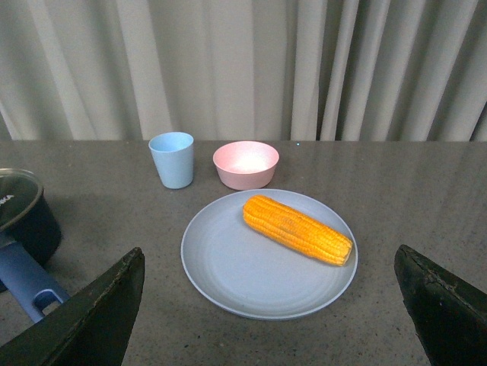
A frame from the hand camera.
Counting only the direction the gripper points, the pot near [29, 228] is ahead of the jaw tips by 22.2 cm.
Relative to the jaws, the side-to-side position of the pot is 27.7 cm to the left.
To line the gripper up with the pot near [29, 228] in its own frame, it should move 27.7 cm to the left and 16.3 cm down.
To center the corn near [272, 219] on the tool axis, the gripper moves 3.0 cm to the right and 17.2 cm down.
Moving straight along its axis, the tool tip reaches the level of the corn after 25.5 cm.
